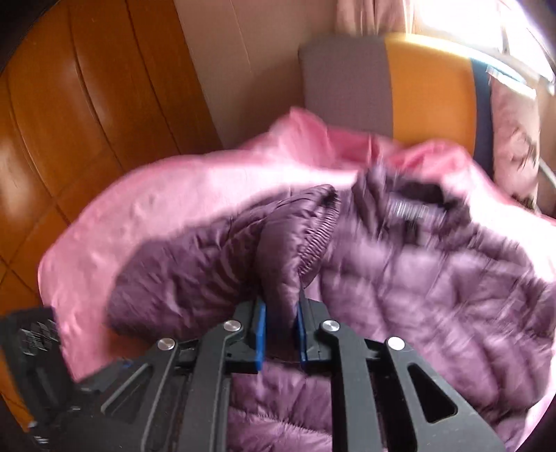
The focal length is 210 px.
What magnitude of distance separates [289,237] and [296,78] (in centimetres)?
114.3

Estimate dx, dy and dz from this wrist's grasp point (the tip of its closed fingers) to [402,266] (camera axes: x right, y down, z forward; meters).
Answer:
(0.113, -0.007, 0.040)

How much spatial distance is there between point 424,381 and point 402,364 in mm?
11

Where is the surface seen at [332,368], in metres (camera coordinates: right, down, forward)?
(0.019, 0.048, 0.063)

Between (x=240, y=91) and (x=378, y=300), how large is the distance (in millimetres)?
1343

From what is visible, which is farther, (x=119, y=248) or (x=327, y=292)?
(x=119, y=248)

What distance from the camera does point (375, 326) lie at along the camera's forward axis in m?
0.139

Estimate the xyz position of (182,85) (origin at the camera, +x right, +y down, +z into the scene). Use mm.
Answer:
(-598, -937, 987)

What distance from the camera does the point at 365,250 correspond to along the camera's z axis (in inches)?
7.35

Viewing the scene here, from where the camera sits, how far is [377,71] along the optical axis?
1.861 feet

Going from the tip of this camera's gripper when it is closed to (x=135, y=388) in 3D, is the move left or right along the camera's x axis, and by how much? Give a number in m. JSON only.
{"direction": "left", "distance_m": 0.048}

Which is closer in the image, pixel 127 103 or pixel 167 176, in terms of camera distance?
pixel 167 176

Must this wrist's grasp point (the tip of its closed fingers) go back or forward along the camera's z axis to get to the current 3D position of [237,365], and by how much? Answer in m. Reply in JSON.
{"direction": "back", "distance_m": 0.065}

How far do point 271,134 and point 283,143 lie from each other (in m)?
0.069

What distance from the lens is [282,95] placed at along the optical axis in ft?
3.282

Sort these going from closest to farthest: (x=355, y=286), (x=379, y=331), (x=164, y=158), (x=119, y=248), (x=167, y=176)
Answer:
(x=379, y=331), (x=355, y=286), (x=119, y=248), (x=167, y=176), (x=164, y=158)

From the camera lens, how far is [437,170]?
21.46 inches

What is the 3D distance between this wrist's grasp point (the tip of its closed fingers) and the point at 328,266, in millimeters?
71

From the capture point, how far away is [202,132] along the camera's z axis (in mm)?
1258

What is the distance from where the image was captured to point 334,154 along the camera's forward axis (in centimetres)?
78.2

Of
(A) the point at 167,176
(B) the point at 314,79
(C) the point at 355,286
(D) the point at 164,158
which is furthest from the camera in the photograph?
(D) the point at 164,158

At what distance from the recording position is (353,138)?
73.6 centimetres

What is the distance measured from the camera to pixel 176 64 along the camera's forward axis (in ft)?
2.868

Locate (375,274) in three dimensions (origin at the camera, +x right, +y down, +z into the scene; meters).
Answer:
(0.085, 0.035, 0.170)

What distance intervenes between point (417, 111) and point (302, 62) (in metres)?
0.507

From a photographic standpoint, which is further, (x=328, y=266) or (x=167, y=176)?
(x=167, y=176)

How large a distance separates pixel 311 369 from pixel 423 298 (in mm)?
141
